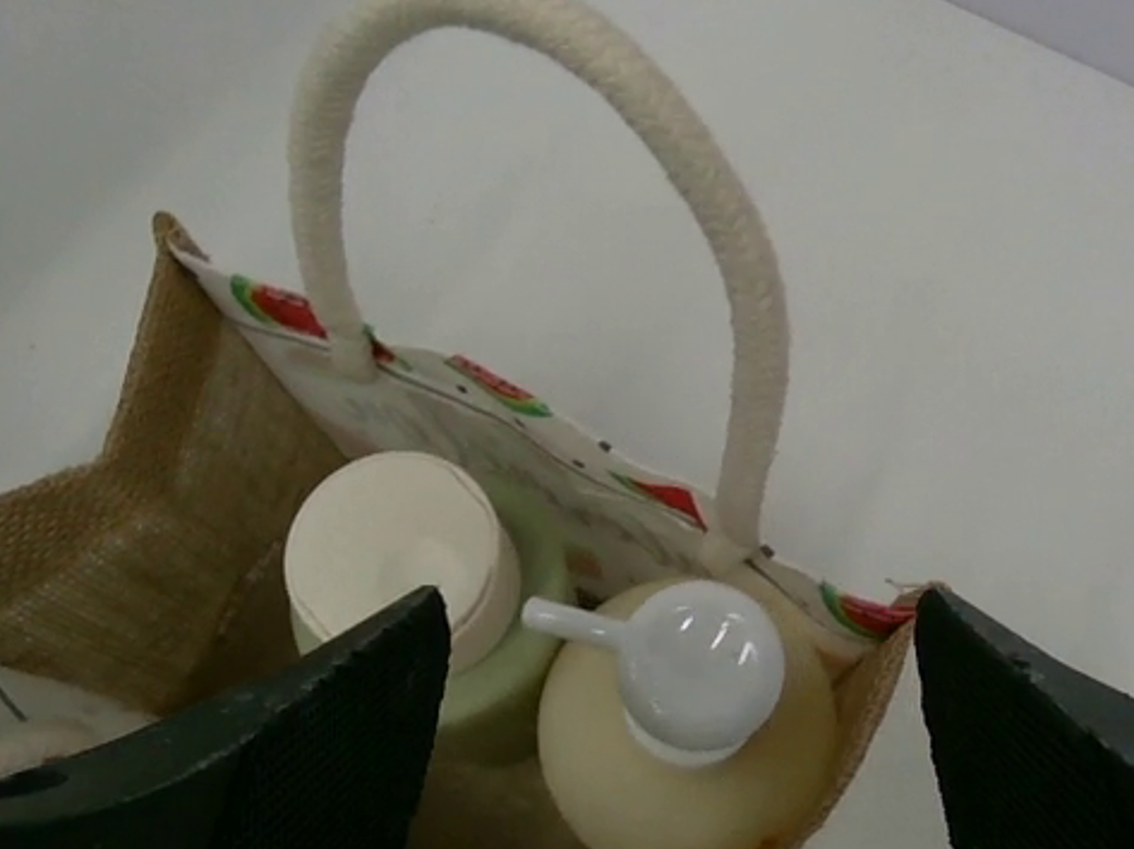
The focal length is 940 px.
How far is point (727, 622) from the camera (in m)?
0.17
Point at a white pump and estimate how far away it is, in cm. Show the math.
Pixel: (691, 723)
Opposite edges: (621, 693), (729, 588)
Size in the image = √((729 - 621)² + (693 - 588)²) = 151 px
True size ≈ 2.7 cm
Distance from the camera = focal length · true size / size in the image = 940 · 2.7 / 151 = 16.8 cm
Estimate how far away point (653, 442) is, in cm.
38.5
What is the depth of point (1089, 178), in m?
0.45
